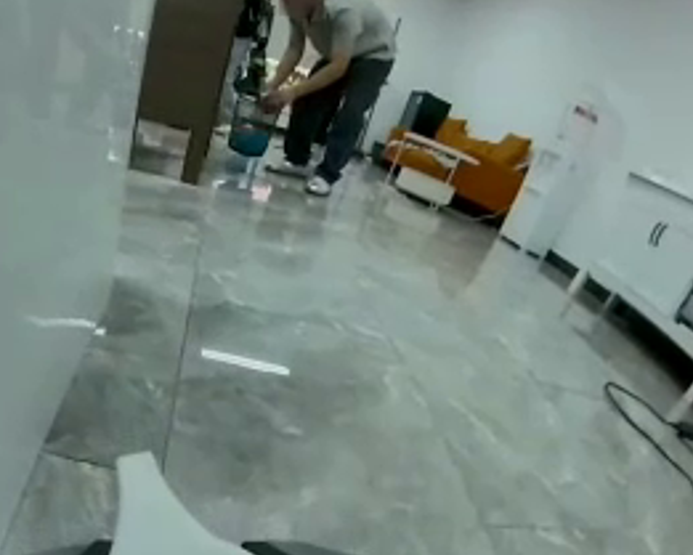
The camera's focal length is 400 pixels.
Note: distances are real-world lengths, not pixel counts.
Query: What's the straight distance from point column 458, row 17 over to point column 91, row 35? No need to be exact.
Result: 5998 mm
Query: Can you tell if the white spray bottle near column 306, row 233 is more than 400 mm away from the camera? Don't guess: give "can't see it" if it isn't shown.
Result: can't see it
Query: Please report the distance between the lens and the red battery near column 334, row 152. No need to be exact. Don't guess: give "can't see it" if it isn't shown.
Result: can't see it
